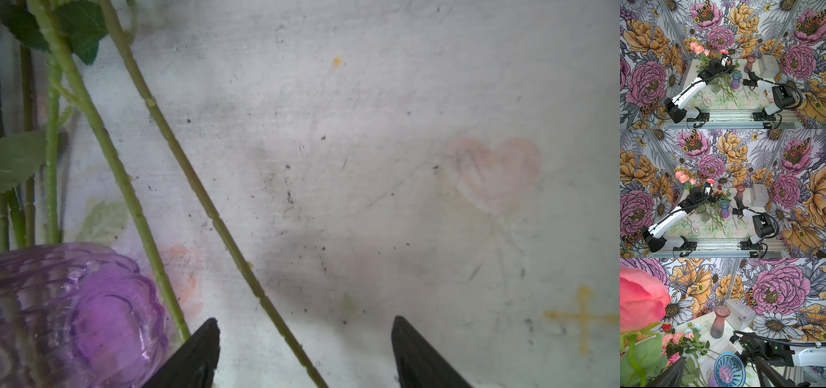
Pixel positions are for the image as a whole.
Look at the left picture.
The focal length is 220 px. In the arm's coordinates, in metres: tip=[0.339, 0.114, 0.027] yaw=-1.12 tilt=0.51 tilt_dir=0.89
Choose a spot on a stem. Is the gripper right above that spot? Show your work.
Stem: pixel (202, 197)
Going straight down, the gripper lands at: (315, 302)
Error right in the picture ~ -0.071 m
Error up in the picture ~ 0.052 m
Picture right, in the arm's axes = (cos(yaw), sin(yaw)) = (cos(-1.12), sin(-1.12)) = (0.436, -0.900)
Picture up, in the arm's axes = (-sin(yaw), cos(yaw)) = (0.900, 0.436)
Move = error right * picture right + error up * picture up = -0.071 * (0.436, -0.900) + 0.052 * (0.900, 0.436) = (0.016, 0.087) m
New position = tip + move = (0.339, 0.114) + (0.016, 0.087) = (0.355, 0.201) m
Distance to move = sqrt(0.016**2 + 0.087**2) = 0.088 m
Lined up (within 0.02 m)? 0.088 >= 0.02, so no
